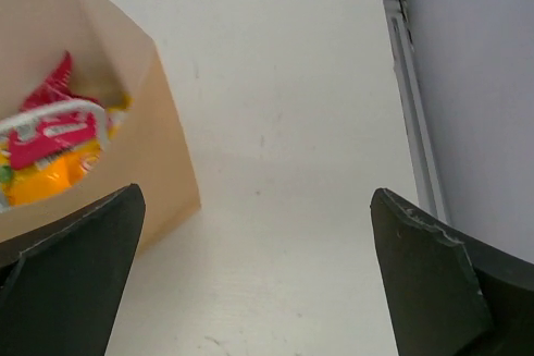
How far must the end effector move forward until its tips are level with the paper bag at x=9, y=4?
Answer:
Approximately 20cm.
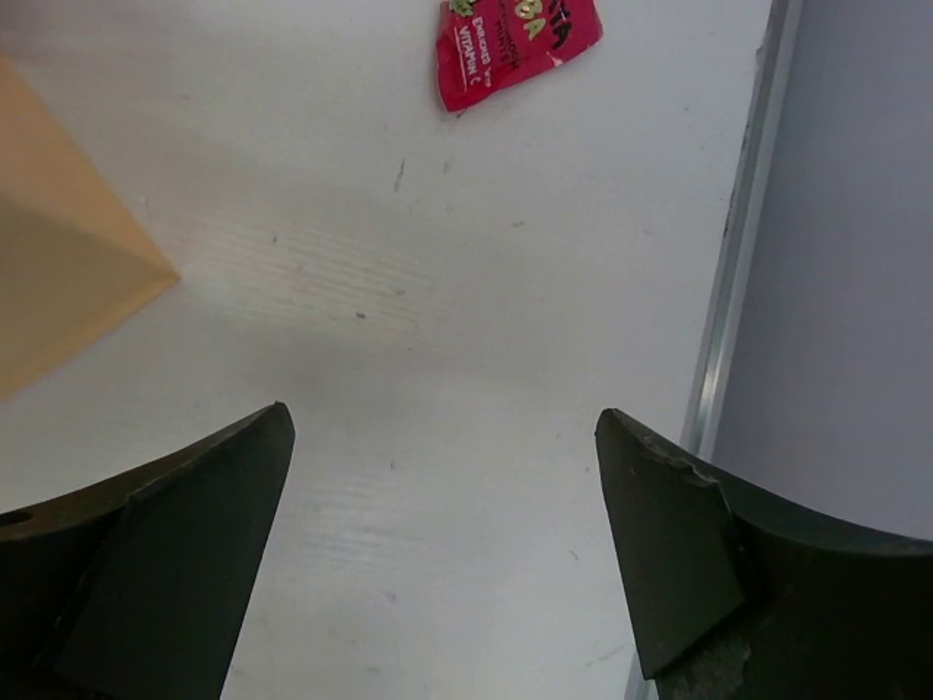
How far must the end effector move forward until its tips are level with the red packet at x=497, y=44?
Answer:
Approximately 20cm.
